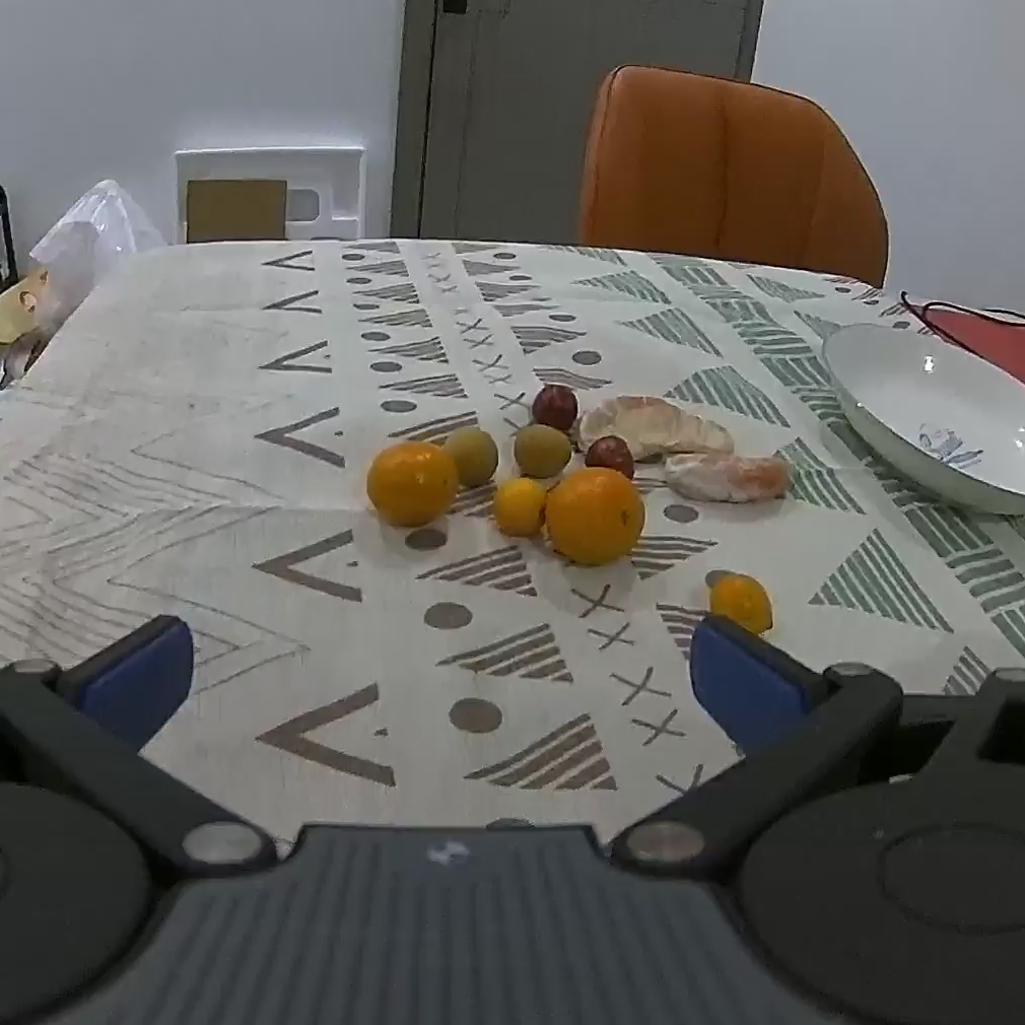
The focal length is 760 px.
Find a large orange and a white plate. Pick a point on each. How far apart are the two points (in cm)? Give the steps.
Large orange: at (592, 515), depth ≈ 30.3 cm
White plate: at (969, 431), depth ≈ 42.5 cm
Difference in the image plane ≈ 29.7 cm
Depth difference = 42.5 - 30.3 = 12.2 cm
Total distance = √(difference in the image plane² + depth difference²) = √(29.7² + 12.2²) = 32.1 cm
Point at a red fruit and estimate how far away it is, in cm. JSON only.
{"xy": [608, 446], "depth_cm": 35.8}
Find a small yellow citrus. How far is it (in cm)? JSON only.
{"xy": [738, 597], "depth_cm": 28.3}
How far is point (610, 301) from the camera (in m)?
0.541
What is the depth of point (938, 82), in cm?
103.3
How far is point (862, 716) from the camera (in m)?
0.078
